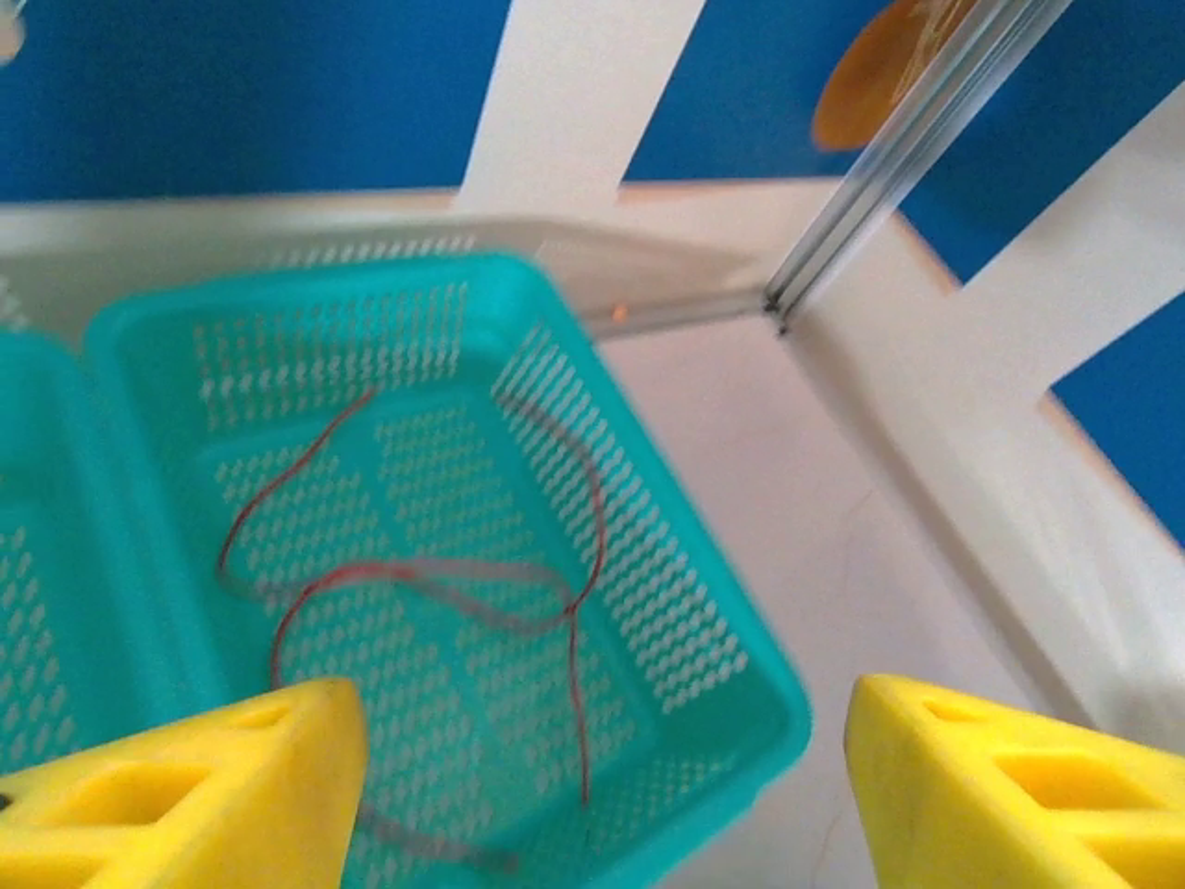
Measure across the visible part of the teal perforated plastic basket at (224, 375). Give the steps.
True span ≈ 26.0 cm
Edge pixels: (203, 705), (641, 431)
Apparent span = √((641 − 203)² + (705 − 431)²) = 517 px
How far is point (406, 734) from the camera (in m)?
0.395
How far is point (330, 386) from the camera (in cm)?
46.5
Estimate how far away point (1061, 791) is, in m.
0.072
